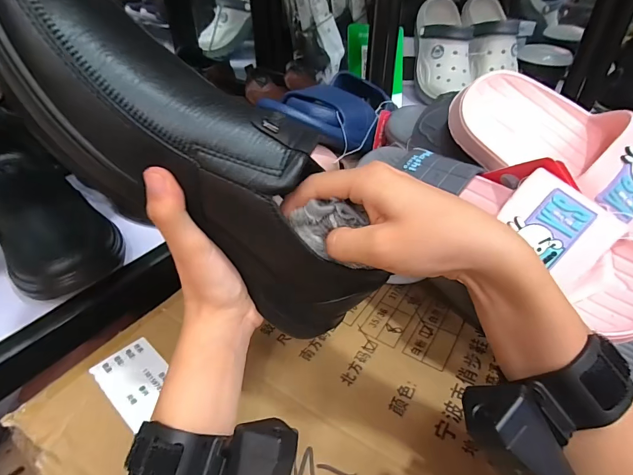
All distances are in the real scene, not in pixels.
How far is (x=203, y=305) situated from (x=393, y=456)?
7.47 inches

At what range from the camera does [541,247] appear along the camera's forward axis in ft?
0.850

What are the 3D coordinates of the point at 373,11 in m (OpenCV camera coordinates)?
(0.094, -0.368, 0.607)

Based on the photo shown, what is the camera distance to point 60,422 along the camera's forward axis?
0.962ft

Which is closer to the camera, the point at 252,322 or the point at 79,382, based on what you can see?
the point at 252,322

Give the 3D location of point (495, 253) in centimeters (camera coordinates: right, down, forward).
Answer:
(9.1, 0.8, 18.2)

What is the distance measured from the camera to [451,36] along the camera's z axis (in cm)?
75.3

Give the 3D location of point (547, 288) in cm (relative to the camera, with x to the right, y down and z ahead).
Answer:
(11.9, 2.6, 18.3)

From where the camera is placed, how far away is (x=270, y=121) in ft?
0.670

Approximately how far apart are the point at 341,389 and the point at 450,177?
220 mm

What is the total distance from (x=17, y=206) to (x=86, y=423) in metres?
0.221

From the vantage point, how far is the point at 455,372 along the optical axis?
13.37 inches

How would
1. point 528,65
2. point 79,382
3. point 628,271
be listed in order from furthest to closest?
1. point 528,65
2. point 79,382
3. point 628,271

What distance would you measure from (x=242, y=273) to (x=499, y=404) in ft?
0.549

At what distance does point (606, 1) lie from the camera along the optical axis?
672 millimetres

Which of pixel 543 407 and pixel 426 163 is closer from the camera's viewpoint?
pixel 543 407

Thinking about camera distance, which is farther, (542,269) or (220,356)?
(220,356)

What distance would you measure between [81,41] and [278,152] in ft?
0.333

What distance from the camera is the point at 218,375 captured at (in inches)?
9.12

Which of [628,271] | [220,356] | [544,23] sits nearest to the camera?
[220,356]

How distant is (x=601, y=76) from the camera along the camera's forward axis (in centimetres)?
73.4

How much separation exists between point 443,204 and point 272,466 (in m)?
0.168

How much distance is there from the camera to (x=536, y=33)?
1075mm
